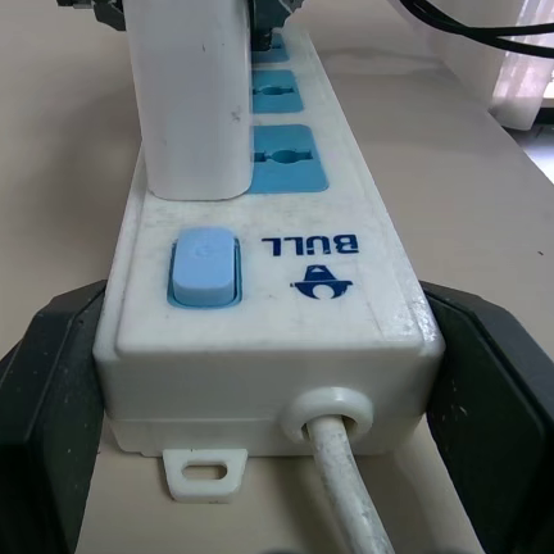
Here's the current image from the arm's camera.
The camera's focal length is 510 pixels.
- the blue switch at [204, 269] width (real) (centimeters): 1.2
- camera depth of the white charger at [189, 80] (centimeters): 9.4
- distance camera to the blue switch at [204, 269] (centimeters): 8.8
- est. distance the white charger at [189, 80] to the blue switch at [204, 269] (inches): 1.4
